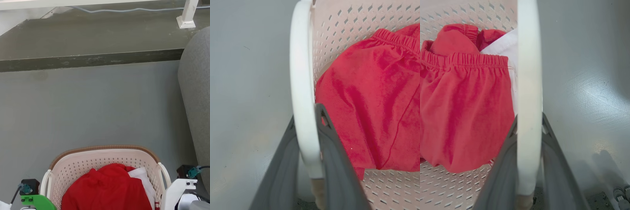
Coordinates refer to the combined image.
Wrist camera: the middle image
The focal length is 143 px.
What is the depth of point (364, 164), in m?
0.156
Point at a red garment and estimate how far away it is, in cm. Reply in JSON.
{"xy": [405, 96], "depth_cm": 15.2}
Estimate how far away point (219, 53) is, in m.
0.374
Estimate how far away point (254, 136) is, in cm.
36.6
